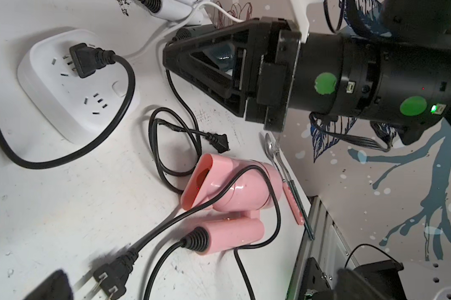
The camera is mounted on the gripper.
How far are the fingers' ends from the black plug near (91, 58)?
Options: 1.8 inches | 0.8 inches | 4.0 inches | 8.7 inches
8.7 inches
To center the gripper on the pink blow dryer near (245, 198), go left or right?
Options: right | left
right
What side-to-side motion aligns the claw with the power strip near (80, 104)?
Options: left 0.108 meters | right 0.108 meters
left 0.108 meters
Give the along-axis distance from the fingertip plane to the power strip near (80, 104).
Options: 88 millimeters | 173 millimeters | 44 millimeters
173 millimeters
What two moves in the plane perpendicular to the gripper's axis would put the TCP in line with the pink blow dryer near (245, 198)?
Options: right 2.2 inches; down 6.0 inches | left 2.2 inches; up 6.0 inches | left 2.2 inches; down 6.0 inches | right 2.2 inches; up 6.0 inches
right 2.2 inches; down 6.0 inches
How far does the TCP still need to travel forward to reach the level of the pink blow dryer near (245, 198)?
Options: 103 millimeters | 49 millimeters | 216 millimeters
216 millimeters
